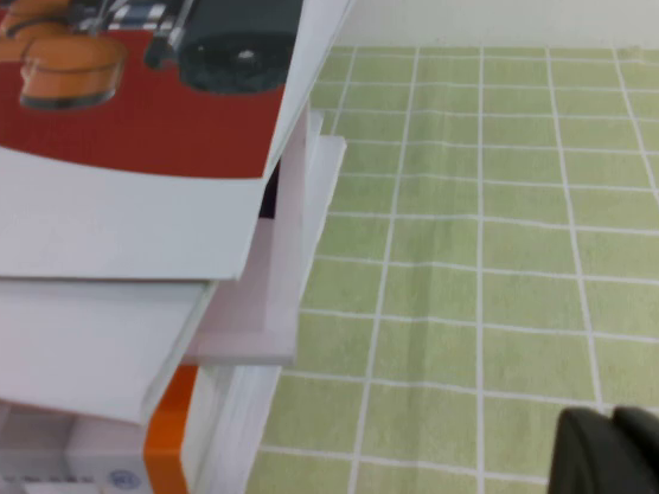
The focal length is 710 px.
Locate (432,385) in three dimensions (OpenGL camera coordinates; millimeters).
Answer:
(42, -57, -294)

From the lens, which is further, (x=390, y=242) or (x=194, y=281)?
(x=390, y=242)

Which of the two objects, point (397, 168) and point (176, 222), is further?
point (397, 168)

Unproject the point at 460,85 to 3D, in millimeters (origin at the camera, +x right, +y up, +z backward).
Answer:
(85, 105, -474)

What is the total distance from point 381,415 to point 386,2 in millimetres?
326

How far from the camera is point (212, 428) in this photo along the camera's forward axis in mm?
170

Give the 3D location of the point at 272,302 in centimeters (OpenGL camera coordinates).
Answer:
(-1.4, -1.3, -17.1)

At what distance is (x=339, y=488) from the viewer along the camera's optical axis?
262 millimetres

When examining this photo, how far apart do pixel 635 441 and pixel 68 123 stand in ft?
0.47

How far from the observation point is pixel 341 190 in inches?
15.62

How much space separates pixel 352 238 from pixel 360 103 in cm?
13.4

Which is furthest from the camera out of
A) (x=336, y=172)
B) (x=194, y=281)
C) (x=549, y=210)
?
(x=549, y=210)

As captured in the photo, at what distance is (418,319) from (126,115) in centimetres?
18.2

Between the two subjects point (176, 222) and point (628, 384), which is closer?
point (176, 222)

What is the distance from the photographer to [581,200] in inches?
14.82

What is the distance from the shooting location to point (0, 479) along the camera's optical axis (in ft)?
0.50

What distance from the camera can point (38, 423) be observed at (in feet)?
0.49

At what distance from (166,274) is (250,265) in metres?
0.05

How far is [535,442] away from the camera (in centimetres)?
27.2

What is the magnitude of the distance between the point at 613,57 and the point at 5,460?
0.46m

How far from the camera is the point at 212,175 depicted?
0.517 ft

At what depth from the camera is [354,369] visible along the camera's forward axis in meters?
0.30

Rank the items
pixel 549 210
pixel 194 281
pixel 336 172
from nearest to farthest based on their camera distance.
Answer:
pixel 194 281 < pixel 336 172 < pixel 549 210
